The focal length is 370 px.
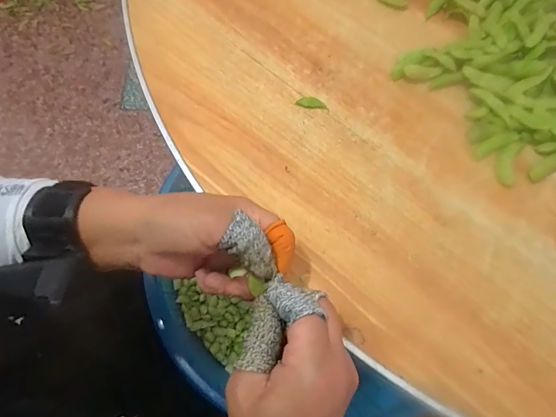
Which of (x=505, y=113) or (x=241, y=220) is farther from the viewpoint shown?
(x=505, y=113)

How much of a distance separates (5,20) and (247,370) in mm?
1805

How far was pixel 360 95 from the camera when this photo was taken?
36.0 cm

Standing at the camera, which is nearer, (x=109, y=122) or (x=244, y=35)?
(x=244, y=35)

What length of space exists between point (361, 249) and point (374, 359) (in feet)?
0.275

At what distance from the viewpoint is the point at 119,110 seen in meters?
1.259

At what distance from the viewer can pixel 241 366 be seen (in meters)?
0.205

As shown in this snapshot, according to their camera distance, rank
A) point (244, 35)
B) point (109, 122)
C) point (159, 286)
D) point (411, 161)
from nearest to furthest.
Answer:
point (411, 161) → point (244, 35) → point (159, 286) → point (109, 122)

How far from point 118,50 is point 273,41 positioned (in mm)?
1220

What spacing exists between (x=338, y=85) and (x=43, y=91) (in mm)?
1309

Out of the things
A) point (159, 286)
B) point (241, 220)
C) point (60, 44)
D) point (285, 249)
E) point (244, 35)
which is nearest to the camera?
point (241, 220)

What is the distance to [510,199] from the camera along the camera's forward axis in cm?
32.2

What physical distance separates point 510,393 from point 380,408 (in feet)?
0.526

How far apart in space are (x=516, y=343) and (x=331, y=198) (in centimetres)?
18.0

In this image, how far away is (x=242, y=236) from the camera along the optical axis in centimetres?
21.5

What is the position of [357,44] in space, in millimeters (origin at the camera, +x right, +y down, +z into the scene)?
(82, -169, 382)

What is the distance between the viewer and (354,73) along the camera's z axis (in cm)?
36.9

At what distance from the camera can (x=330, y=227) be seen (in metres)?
0.312

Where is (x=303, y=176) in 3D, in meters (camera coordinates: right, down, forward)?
(0.023, -0.028, 0.328)

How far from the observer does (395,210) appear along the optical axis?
1.046 feet

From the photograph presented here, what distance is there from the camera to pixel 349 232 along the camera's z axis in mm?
311

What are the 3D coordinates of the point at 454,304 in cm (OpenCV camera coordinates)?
(13.9, 7.6, 29.3)

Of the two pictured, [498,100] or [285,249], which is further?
[498,100]
